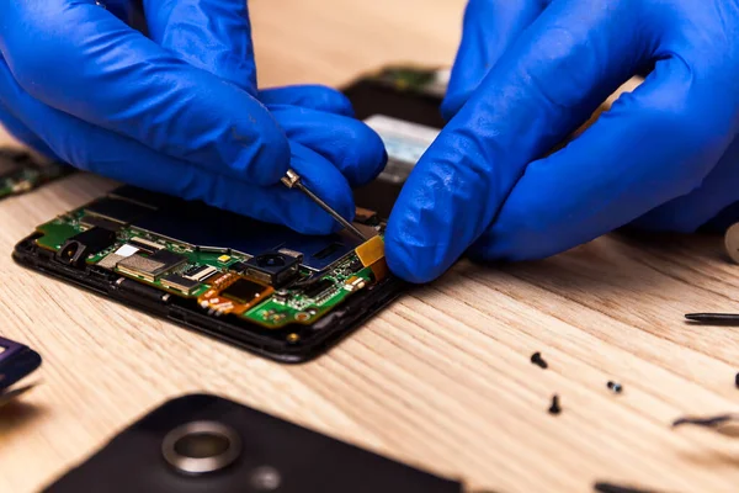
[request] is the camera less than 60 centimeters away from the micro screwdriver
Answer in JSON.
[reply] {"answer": true}
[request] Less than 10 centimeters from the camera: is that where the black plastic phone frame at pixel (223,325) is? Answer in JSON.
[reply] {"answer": false}
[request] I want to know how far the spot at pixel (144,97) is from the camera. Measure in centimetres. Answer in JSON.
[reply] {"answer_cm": 29.8}
